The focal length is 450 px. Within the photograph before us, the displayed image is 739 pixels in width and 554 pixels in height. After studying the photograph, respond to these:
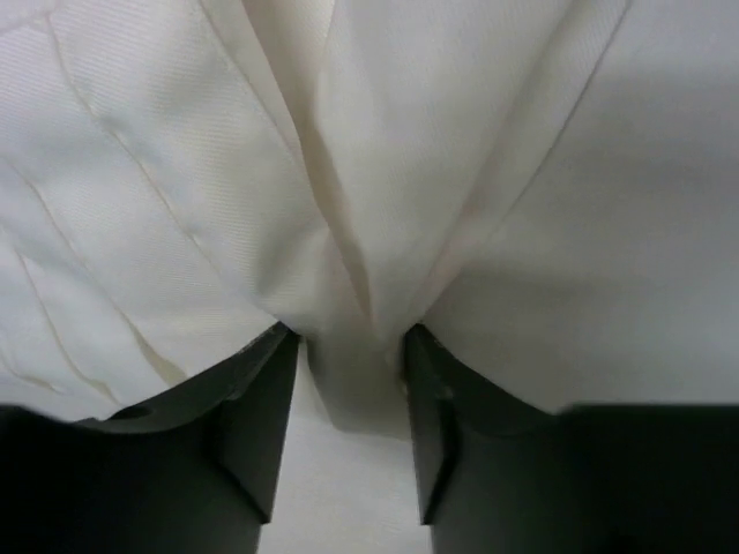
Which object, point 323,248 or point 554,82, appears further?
point 323,248

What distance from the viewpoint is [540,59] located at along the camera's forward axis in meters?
0.100

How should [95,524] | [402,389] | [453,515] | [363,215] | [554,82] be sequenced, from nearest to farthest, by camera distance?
[95,524] < [453,515] < [554,82] < [363,215] < [402,389]

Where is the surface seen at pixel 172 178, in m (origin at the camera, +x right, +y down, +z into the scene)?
(-0.059, -0.032, 0.135)

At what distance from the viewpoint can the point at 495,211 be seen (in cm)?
12.1

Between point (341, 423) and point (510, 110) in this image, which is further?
point (341, 423)

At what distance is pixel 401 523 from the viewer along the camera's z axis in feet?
0.666

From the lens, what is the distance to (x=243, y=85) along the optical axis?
0.117m

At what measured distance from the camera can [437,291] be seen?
13.6 centimetres

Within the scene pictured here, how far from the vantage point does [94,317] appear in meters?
0.193

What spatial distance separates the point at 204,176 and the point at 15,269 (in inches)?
5.14

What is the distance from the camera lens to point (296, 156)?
0.124 meters

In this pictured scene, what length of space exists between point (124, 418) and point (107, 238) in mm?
115

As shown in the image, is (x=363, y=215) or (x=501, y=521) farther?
(x=363, y=215)

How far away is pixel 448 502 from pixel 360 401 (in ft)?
0.268

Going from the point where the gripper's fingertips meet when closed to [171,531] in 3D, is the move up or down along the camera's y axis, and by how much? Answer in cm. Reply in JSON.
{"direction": "down", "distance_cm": 2.0}

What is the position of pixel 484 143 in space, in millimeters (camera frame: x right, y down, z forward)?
(28, -34, 109)

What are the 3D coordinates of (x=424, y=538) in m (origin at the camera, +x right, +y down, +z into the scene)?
(0.025, 0.115, 0.202)

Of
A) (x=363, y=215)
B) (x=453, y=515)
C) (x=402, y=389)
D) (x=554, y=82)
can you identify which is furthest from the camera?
(x=402, y=389)

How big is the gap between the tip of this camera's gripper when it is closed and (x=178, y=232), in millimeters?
68

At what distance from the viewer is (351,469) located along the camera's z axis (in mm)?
196

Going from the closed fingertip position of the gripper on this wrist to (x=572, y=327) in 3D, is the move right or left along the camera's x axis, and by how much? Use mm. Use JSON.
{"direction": "right", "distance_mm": 67}

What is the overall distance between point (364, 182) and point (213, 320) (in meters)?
0.089

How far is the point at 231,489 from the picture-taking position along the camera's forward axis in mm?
84

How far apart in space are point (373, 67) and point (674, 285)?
9.7cm

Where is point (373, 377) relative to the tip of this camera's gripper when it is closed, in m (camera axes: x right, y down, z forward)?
(0.008, 0.015, 0.004)

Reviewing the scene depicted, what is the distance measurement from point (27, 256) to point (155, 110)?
11.5cm
